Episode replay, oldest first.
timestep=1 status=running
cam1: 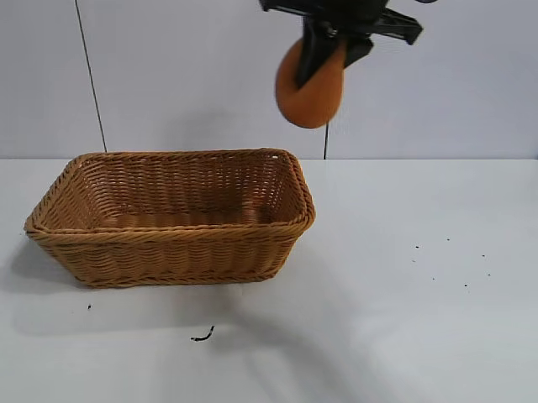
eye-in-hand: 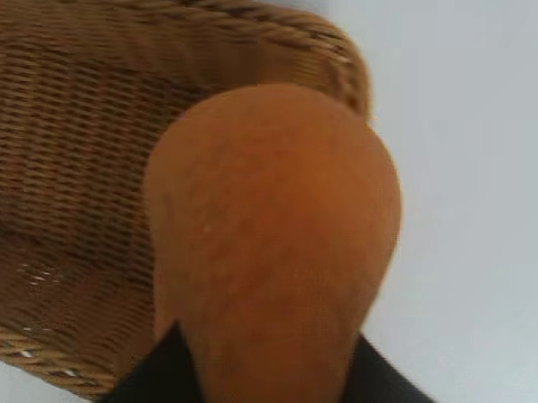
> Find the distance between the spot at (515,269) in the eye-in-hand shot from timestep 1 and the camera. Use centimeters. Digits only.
31.1
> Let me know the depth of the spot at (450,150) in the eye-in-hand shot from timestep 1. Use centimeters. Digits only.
31.9
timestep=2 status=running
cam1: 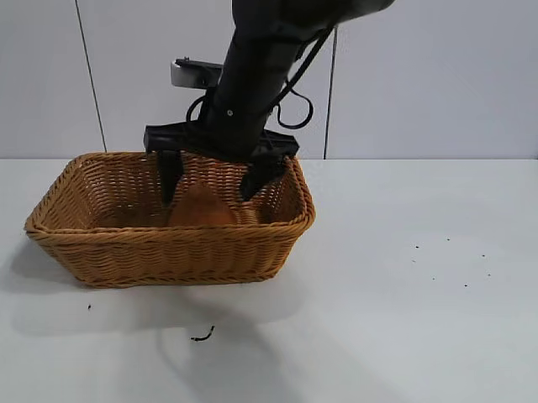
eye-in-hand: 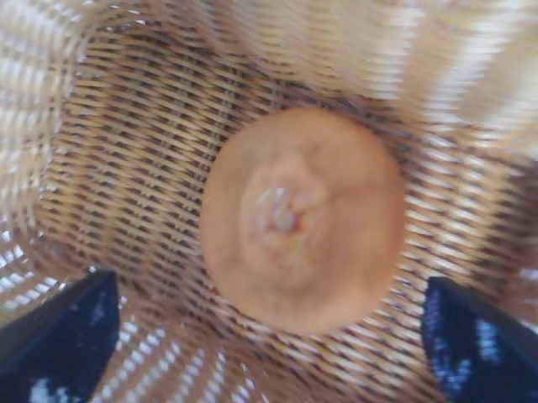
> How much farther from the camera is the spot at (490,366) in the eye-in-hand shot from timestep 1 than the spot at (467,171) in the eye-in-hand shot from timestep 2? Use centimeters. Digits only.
10.2
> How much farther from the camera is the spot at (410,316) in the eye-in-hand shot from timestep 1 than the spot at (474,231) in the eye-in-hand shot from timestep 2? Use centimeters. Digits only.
11.0
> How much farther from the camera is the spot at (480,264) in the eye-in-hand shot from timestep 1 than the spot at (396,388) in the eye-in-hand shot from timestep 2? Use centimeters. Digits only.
10.5
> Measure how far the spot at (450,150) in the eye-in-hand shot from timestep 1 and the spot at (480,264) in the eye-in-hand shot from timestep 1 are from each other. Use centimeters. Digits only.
6.3
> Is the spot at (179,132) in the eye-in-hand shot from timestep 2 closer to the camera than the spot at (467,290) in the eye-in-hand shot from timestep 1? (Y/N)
Y.
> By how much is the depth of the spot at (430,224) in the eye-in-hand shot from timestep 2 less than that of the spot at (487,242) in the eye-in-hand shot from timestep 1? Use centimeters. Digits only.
10.7
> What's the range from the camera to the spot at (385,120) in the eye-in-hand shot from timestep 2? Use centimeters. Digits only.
20.9
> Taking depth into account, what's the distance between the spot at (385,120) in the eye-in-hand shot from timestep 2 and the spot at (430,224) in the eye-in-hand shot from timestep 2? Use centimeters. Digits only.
5.5
